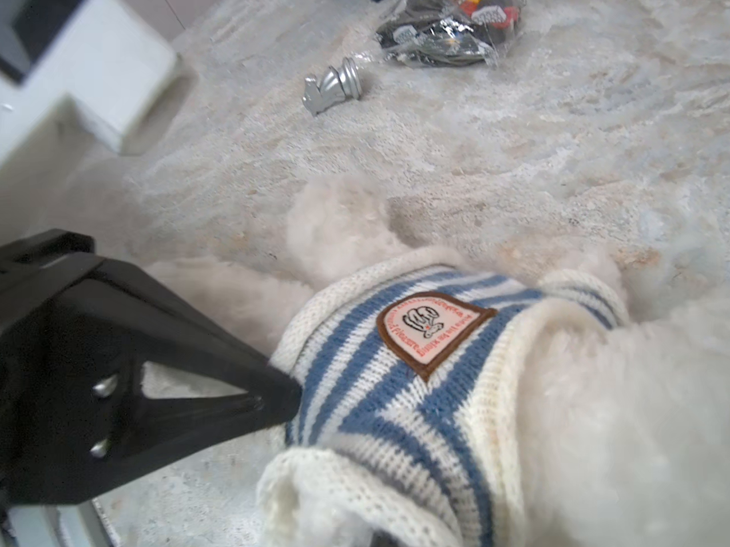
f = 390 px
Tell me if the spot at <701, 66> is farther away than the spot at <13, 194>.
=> Yes
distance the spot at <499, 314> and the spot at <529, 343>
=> About 18mm
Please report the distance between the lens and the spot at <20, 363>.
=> About 99mm
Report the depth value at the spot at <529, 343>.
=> About 100mm
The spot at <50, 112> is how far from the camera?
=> About 105mm
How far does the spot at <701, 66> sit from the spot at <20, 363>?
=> About 387mm
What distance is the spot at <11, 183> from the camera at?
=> About 111mm
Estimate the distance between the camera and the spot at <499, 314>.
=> About 117mm
